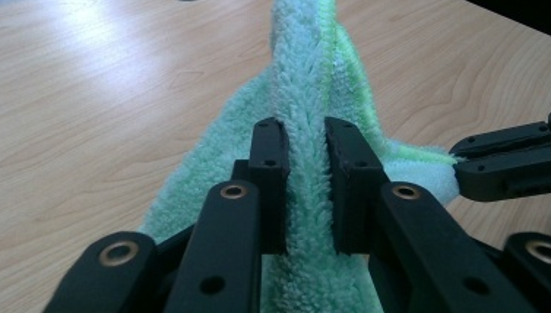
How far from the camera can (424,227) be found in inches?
2.45

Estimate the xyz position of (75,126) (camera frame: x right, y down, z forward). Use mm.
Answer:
(-143, -22, 228)

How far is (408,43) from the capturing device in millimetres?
312

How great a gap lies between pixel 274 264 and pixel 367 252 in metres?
0.026

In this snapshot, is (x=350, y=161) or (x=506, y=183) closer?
(x=350, y=161)

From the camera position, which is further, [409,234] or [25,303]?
[25,303]

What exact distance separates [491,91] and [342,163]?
0.857ft

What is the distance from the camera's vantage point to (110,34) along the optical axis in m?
0.299

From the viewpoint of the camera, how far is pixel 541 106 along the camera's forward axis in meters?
0.264

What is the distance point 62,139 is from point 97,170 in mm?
40

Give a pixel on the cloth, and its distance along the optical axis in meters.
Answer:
[304,54], 0.124 meters

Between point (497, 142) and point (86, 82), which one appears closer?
point (497, 142)

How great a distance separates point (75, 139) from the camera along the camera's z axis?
221mm

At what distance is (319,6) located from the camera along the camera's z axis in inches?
5.46

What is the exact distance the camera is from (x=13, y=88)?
250 millimetres

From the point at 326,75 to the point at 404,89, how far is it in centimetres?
17.3

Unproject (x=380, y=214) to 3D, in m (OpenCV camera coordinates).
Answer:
(0.025, 0.013, 0.074)

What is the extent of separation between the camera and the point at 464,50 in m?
0.309
